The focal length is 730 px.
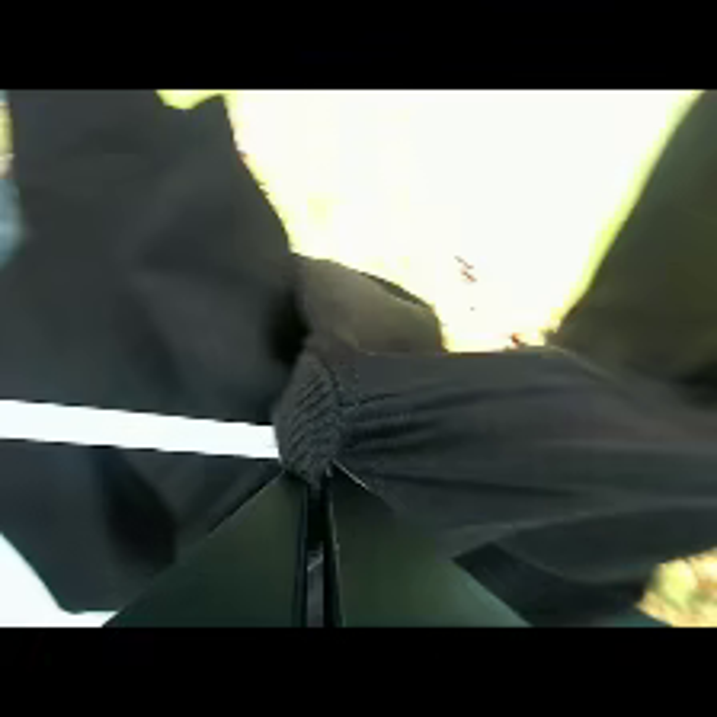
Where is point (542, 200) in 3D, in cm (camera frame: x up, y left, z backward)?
(11.9, -13.9, -44.3)

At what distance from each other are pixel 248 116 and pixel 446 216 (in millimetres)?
147

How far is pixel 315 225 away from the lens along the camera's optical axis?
474 mm

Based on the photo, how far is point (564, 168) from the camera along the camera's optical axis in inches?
17.34

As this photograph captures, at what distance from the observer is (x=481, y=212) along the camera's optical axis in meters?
0.451

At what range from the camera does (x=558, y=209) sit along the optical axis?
44.1cm

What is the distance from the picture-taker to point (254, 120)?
48.3 centimetres

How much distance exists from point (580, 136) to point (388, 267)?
136mm

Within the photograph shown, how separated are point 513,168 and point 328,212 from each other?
11.7 centimetres

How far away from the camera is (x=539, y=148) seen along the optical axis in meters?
0.443

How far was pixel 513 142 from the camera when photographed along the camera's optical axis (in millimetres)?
446

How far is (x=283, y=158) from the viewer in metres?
0.479

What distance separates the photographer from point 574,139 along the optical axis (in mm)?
440

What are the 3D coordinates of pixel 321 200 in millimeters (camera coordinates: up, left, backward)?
(128, -7, -474)

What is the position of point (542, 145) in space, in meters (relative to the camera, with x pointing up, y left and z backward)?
(0.152, -0.139, -0.443)

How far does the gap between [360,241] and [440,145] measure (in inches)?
3.00
